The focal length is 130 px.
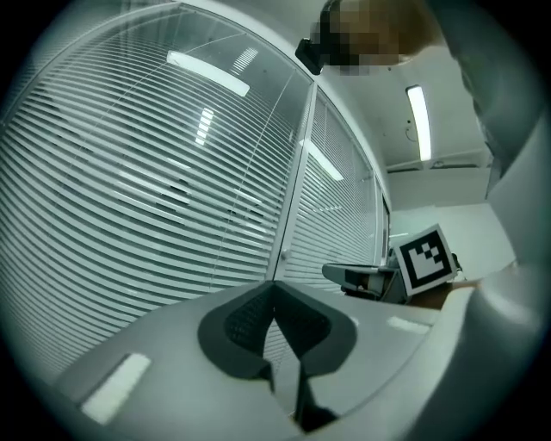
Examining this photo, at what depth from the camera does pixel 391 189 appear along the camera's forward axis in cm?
217.2

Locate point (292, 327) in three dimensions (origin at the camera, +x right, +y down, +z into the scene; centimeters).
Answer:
(1.2, 8.0, 7.9)

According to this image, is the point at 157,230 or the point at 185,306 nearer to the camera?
the point at 185,306

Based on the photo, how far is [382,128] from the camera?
1637mm

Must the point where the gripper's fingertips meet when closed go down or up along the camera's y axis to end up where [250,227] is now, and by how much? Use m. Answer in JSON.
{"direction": "up", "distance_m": 0.031}

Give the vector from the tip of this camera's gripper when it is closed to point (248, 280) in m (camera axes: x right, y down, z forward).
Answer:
(-0.082, 0.111, 0.218)

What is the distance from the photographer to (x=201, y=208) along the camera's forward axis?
0.273m

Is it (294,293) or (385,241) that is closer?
(294,293)

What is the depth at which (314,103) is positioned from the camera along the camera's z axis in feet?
1.908

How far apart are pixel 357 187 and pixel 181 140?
102.8cm

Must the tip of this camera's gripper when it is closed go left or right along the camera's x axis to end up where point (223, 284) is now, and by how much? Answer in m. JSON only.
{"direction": "left", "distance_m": 0.136}

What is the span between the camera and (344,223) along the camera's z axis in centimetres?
67.1

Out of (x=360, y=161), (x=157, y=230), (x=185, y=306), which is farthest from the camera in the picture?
(x=360, y=161)

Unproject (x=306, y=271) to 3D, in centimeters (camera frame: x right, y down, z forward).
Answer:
(11.8, 19.8, 46.4)

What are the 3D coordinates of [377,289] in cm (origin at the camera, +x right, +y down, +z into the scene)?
(13.5, 9.3, 13.4)

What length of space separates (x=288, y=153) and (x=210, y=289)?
496mm

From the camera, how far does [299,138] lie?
1.604 ft

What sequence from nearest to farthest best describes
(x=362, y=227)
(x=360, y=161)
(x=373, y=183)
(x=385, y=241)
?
1. (x=362, y=227)
2. (x=360, y=161)
3. (x=373, y=183)
4. (x=385, y=241)

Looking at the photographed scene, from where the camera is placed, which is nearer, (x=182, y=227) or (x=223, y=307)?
(x=223, y=307)

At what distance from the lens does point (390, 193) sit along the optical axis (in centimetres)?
209.9

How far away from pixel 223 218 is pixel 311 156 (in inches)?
18.25

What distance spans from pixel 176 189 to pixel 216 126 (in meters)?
0.206

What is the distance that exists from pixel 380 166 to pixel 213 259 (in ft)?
8.054

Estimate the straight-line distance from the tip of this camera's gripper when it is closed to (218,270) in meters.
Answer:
0.236

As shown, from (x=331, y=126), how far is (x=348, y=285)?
95.3cm

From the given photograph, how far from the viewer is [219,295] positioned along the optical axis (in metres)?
0.073

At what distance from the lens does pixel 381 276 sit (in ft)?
0.434
